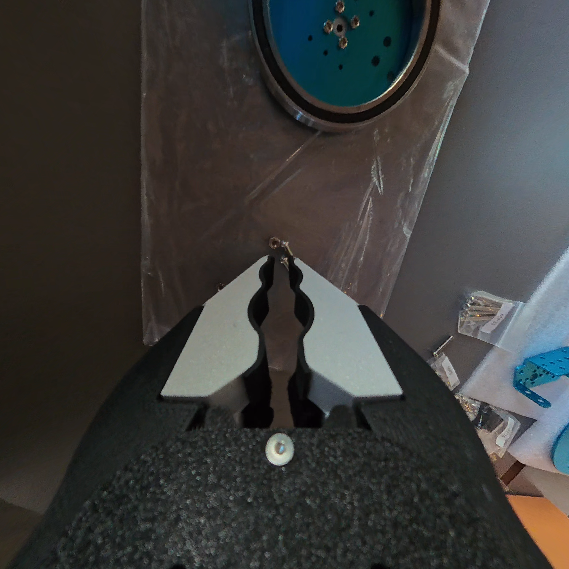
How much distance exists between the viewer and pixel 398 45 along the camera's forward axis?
12.8 cm

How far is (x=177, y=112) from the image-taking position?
0.13 metres

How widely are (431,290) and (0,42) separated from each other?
0.28 metres

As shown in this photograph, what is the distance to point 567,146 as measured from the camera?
6.44 inches

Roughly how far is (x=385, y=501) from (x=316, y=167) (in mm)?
152

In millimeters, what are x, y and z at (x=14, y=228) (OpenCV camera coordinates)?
(-152, -31, 134)

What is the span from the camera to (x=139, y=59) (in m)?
0.12

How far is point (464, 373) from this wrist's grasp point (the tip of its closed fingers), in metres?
0.20

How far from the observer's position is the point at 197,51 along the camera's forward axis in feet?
0.40

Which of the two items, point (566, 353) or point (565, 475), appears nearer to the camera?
point (566, 353)

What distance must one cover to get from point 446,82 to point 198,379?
20.3 cm

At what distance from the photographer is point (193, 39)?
4.72 inches

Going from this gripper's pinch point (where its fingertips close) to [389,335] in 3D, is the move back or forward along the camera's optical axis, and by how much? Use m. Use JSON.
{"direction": "back", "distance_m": 0.071}

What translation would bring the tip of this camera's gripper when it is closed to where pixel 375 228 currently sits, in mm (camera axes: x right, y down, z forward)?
(64, -23, 12)

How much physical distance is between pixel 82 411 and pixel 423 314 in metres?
0.27

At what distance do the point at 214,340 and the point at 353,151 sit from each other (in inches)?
5.41

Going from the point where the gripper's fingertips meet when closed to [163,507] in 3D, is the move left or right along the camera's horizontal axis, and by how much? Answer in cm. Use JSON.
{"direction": "left", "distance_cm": 2.1}

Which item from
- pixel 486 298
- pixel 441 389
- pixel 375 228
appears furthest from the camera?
pixel 486 298

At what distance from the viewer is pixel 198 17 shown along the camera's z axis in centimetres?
11.7

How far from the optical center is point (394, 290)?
18.1 centimetres

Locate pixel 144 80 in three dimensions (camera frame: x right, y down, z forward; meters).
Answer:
(-0.072, -0.104, 0.122)

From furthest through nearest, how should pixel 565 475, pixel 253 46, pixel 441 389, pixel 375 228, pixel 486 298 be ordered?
pixel 565 475 → pixel 486 298 → pixel 375 228 → pixel 253 46 → pixel 441 389

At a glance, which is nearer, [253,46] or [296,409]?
[253,46]

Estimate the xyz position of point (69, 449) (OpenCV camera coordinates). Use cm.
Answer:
(-16.6, 12.7, 18.4)

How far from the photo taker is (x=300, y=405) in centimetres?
20.2

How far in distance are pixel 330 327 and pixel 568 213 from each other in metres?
0.23

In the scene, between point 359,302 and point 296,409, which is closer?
point 359,302
